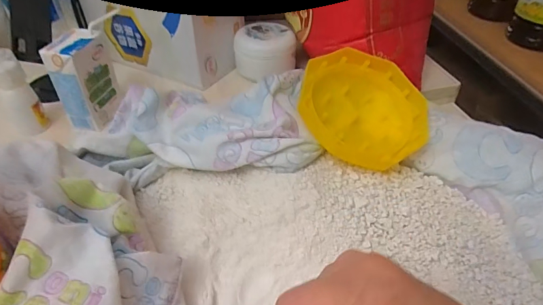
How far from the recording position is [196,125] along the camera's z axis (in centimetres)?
40.9

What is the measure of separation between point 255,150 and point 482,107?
94.3 cm

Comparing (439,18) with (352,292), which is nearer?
(352,292)

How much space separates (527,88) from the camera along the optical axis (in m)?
0.91

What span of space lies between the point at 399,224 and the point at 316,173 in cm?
9.2

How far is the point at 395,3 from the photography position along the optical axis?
447 millimetres

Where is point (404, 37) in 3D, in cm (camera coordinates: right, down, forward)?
(16.6, -14.4, 47.4)

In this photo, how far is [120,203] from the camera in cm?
32.4

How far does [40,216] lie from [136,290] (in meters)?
0.09

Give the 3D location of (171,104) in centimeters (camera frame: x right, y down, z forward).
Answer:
(-11.4, -5.5, 43.4)

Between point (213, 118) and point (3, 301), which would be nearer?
point (3, 301)

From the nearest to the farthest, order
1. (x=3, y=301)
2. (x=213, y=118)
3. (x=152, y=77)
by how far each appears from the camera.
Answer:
(x=3, y=301) → (x=213, y=118) → (x=152, y=77)

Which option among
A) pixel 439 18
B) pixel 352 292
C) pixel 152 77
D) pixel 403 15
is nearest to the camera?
pixel 352 292

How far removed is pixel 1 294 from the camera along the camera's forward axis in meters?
0.24

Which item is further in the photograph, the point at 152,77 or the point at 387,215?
the point at 152,77

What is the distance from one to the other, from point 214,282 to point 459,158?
11.48 inches

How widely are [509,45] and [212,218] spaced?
1041mm

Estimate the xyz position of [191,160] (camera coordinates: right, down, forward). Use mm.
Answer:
(-83, 8, 393)

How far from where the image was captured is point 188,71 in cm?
53.5

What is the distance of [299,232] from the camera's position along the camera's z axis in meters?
0.36

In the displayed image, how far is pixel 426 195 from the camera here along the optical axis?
391 mm

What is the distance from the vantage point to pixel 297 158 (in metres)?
0.37

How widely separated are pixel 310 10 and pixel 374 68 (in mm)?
116
